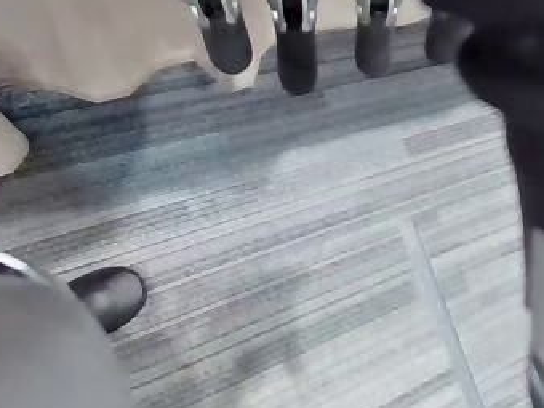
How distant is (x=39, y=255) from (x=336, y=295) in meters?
0.334

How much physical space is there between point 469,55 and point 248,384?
572 millimetres

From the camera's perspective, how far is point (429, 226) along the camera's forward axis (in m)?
0.669

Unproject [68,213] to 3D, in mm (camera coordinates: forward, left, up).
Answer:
(574, 218, -7)

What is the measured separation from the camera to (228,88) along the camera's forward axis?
0.635 meters

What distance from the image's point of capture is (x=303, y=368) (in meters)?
0.601

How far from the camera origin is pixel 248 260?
60.7 cm

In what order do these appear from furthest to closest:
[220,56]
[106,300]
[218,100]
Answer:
[218,100]
[106,300]
[220,56]

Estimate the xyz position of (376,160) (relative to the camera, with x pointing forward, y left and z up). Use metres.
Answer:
(0.667, -0.147, 0.061)

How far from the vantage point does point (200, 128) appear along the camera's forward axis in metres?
0.619

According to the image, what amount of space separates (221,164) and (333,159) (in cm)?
14.9

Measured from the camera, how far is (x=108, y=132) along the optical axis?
0.596m

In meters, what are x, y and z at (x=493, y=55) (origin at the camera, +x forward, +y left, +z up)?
(0.055, -0.027, 0.018)

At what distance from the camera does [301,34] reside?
0.158 meters

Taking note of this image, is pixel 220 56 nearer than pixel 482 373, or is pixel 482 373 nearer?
pixel 220 56

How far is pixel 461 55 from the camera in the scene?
63mm

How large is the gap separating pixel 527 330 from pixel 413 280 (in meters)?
0.194

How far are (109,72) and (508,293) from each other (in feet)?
1.942

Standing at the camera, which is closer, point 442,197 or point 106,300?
point 106,300

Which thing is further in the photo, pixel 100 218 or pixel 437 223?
pixel 437 223

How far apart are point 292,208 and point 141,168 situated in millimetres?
185

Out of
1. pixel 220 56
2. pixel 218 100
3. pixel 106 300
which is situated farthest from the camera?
pixel 218 100

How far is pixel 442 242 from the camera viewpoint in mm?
670
